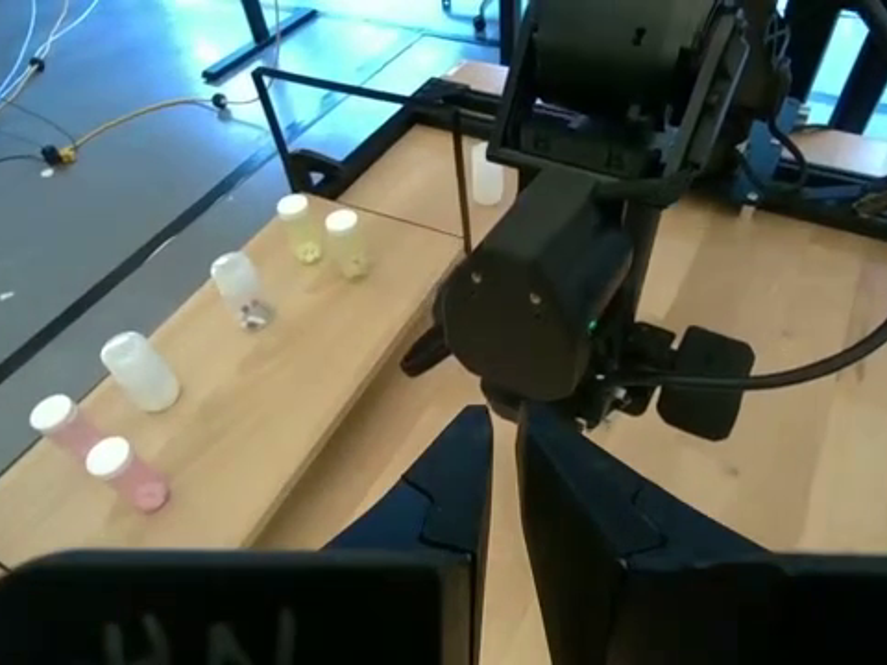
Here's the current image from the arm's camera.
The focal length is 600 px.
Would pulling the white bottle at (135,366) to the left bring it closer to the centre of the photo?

no

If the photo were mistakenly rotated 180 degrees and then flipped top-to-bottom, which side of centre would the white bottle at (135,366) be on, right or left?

right

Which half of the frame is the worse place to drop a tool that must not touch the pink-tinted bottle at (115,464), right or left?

left

